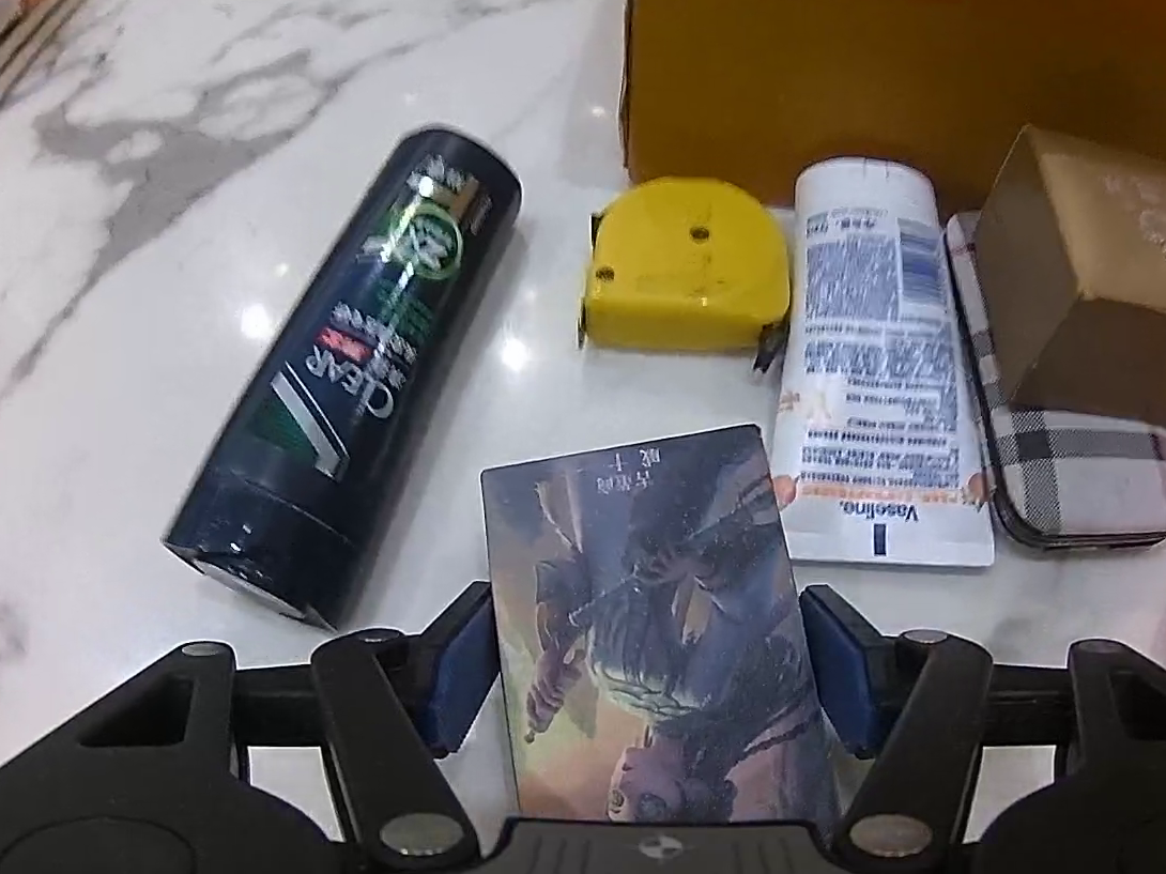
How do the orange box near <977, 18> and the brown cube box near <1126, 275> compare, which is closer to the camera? brown cube box
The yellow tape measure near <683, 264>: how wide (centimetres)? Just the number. 5.2
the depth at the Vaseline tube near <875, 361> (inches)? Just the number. 7.5
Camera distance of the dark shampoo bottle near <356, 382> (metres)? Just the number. 0.168
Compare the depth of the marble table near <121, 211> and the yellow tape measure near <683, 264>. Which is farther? marble table
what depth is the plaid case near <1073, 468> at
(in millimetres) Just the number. 173
